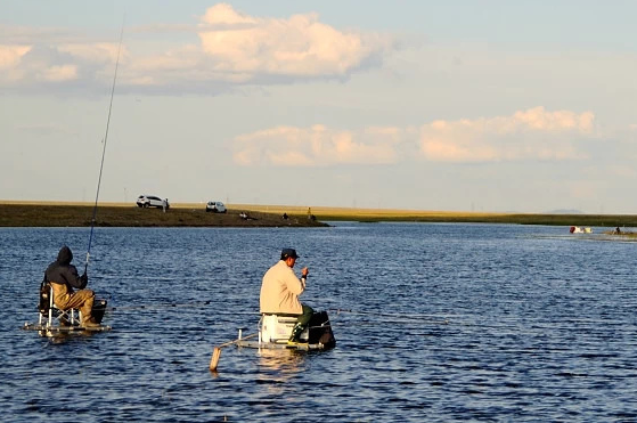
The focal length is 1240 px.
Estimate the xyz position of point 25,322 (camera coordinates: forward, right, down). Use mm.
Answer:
(42148, -9731, 3677)

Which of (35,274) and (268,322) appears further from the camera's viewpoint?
(35,274)

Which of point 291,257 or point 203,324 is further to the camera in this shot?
point 203,324

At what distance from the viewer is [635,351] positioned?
34.7m

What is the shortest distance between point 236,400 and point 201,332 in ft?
48.3

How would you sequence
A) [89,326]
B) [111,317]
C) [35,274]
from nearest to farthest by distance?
[89,326] → [111,317] → [35,274]

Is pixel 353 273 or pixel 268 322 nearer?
pixel 268 322

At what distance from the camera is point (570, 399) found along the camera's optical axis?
25.7 m

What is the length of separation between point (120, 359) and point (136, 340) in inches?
188

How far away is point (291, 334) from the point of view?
32.5 m

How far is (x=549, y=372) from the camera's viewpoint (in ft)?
99.1

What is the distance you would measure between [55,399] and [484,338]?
56.8 feet

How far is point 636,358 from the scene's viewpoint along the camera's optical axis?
32914 millimetres

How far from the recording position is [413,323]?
43.9 meters

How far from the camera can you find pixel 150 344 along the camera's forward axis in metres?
35.8

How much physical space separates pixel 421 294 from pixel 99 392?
35395 mm

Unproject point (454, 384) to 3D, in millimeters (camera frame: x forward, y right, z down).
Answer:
(27969, 3065, 3917)

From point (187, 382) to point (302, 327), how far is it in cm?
527

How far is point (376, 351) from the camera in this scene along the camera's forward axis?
3438 cm

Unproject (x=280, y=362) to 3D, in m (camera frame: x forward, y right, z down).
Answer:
(31.08, -0.93, 3.74)

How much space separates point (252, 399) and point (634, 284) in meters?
45.7

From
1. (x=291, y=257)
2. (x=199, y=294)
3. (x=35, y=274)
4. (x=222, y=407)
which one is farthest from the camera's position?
(x=35, y=274)

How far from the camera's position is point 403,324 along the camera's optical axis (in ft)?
142
